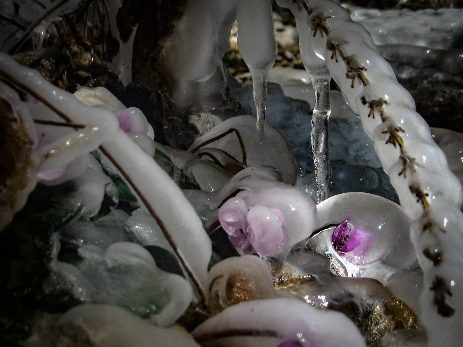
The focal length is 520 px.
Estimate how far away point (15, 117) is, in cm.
15.4
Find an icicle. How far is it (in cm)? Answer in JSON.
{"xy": [318, 110], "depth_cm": 27.5}
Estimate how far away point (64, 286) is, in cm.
15.8
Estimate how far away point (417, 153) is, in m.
0.188
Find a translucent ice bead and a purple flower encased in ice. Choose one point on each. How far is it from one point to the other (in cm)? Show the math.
Translucent ice bead: at (363, 235), depth ≈ 21.8 cm
Purple flower encased in ice: at (350, 240), depth ≈ 22.0 cm
Offset in the image plane ≈ 0.6 cm
Depth offset = 22.0 - 21.8 = 0.2 cm
Straight-line distance = sqrt(offset in the image plane^2 + depth offset^2) = sqrt(0.6^2 + 0.2^2) = 0.6 cm
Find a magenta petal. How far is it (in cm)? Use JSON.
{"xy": [341, 234], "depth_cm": 22.0}
